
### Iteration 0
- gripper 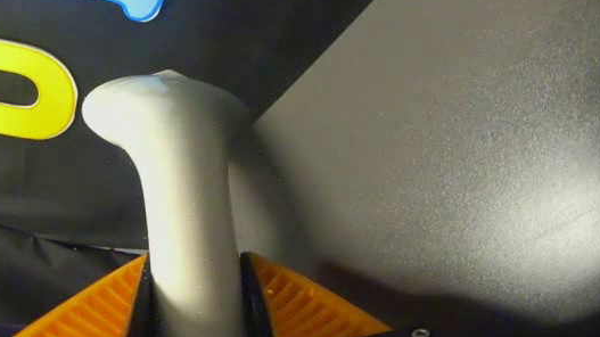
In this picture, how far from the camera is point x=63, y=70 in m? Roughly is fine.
0.48 m.

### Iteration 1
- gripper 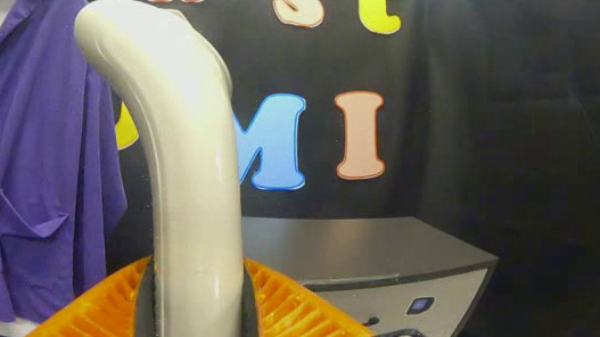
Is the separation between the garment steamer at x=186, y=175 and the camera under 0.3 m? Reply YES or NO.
YES.
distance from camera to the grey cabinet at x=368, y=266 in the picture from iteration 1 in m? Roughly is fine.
0.50 m.
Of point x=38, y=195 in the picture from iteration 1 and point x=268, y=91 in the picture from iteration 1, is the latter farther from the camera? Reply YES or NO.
YES.
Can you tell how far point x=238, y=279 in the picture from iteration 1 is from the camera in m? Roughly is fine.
0.12 m.
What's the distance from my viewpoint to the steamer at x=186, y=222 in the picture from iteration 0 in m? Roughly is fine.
0.12 m.
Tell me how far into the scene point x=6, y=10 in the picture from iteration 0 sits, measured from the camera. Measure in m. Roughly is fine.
0.36 m.
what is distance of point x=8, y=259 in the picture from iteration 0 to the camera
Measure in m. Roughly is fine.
0.87 m.
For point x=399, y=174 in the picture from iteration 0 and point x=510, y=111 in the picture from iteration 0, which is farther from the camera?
Point x=399, y=174 in the picture from iteration 0.
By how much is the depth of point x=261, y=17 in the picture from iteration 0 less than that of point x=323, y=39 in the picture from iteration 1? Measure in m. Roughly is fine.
0.62 m.
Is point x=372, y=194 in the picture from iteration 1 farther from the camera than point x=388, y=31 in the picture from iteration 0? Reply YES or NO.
YES.
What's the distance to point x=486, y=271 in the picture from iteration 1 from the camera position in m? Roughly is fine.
0.52 m.
